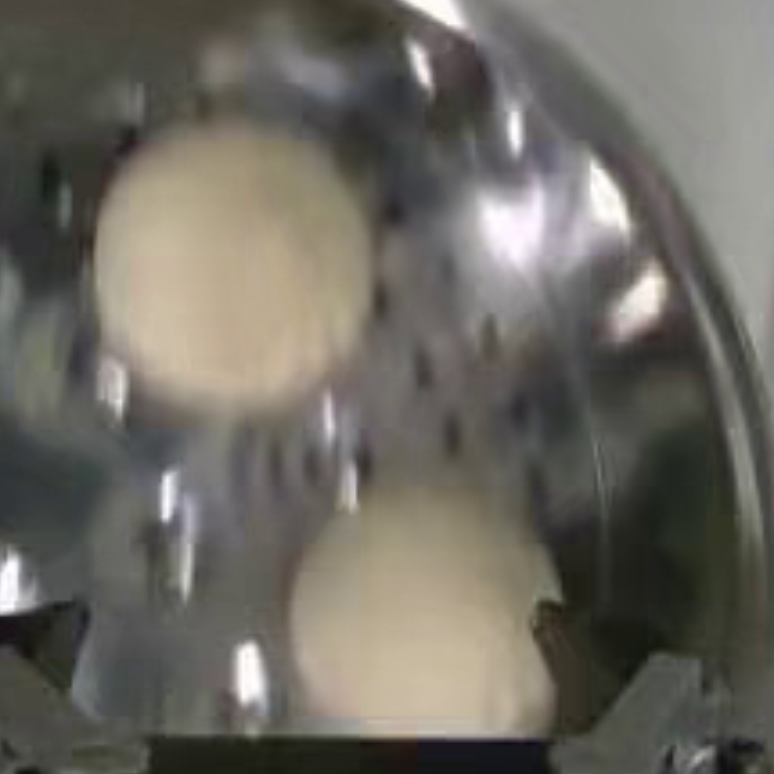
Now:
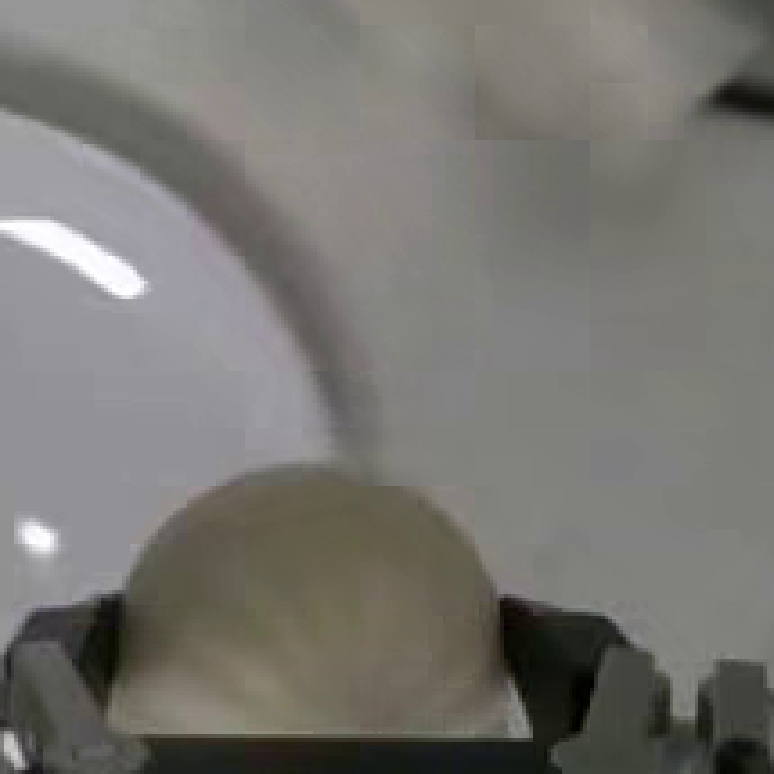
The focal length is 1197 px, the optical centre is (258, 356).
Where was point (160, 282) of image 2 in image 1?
out of view
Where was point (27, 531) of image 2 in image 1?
out of view
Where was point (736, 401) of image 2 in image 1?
out of view
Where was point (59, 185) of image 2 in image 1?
out of view
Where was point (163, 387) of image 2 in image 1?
out of view
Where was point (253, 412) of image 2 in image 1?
out of view
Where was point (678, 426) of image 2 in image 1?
out of view
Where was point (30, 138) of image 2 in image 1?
out of view
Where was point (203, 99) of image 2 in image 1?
out of view
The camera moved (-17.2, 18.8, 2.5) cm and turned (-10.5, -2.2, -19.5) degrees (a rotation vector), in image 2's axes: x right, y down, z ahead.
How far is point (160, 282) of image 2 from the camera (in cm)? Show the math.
Match in image 1: out of view, so can't triangulate
Depth by eye ≈ 41.5 cm
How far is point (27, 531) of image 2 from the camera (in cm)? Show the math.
Match in image 1: out of view, so can't triangulate
Depth by eye ≈ 42.5 cm
